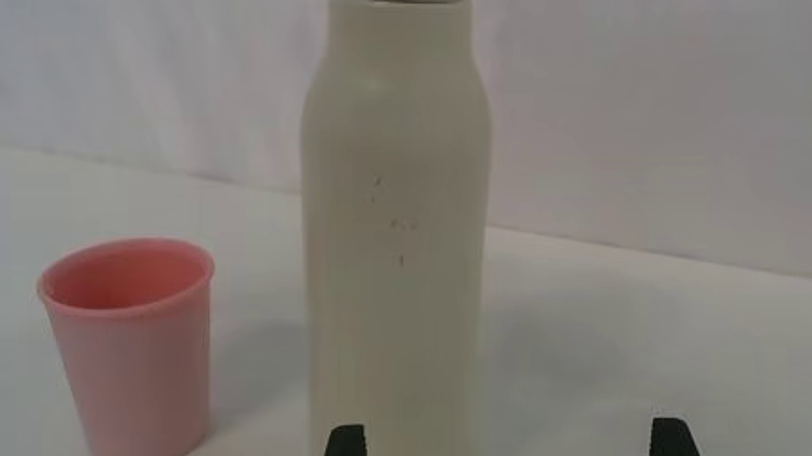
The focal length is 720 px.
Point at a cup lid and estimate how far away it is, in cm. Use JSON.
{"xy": [129, 350], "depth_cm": 27.7}
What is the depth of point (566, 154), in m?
0.535
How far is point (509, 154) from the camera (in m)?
0.547
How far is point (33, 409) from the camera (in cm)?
34.0
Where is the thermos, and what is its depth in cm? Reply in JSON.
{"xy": [396, 294], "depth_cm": 24.1}
